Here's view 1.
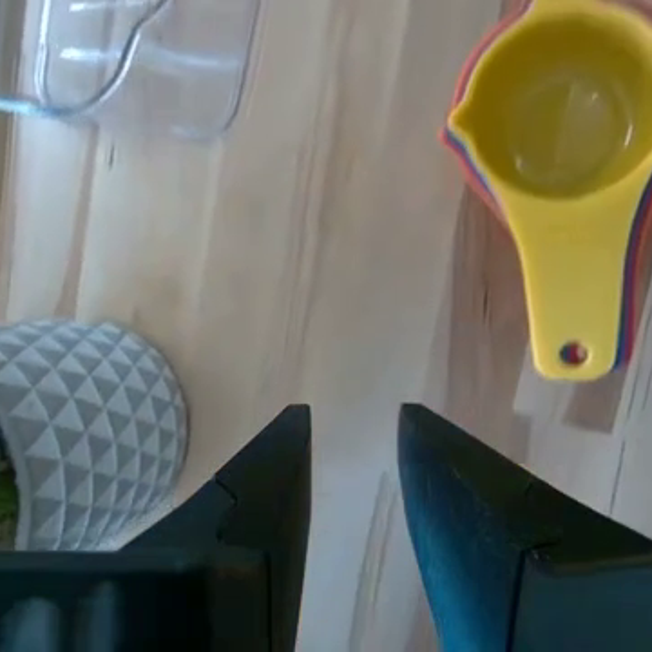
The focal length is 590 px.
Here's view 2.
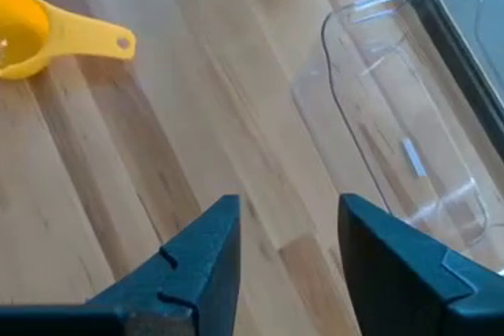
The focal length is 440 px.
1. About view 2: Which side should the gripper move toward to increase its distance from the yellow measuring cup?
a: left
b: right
b
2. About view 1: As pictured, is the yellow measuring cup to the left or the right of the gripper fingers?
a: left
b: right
b
